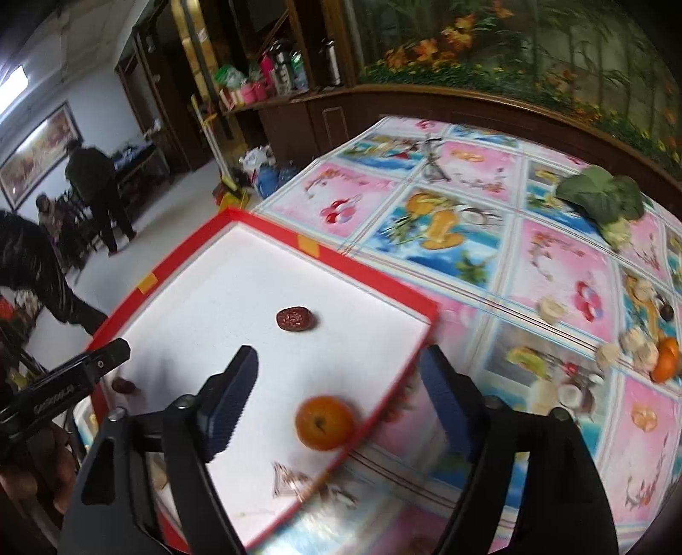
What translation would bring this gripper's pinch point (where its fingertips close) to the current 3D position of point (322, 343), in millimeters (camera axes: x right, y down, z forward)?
(-12, 7, 53)

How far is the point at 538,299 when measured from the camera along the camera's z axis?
0.560 feet

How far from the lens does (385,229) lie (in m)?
0.26

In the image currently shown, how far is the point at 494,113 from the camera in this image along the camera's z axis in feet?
2.40

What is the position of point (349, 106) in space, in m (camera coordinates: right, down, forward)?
(0.056, -0.869, 1.094)

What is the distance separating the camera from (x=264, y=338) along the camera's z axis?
19.1 centimetres

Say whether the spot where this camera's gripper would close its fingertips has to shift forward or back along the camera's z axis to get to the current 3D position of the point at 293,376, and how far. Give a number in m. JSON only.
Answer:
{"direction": "forward", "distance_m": 0.039}

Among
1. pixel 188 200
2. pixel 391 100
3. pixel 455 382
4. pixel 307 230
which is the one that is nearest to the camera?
pixel 455 382

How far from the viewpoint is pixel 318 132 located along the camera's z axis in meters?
1.20

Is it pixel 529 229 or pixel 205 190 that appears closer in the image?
pixel 529 229

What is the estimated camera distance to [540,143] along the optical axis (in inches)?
27.01

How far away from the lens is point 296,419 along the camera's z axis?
131 mm

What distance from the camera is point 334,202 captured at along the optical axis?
30.3 cm

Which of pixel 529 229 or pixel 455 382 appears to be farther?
pixel 529 229

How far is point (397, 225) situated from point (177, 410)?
245mm

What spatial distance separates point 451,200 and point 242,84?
5.417ft

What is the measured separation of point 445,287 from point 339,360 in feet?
0.34

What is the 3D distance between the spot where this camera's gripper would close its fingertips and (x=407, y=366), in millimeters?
41

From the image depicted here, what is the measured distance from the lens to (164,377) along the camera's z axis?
0.18 m

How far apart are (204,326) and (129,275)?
7.166 feet

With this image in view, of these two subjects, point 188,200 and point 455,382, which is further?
point 188,200

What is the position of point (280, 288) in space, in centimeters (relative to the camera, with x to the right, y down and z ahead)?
(-4.9, 0.6, 22.1)

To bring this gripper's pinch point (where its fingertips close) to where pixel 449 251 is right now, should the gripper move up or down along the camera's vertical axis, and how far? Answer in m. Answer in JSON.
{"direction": "up", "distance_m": 0.064}

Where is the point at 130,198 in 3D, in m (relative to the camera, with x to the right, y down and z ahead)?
(-2.878, -1.149, 2.662)

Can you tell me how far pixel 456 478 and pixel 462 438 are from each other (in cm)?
8.9

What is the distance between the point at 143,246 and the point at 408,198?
249.5 cm

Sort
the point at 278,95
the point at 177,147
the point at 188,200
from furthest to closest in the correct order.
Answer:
the point at 177,147 → the point at 188,200 → the point at 278,95
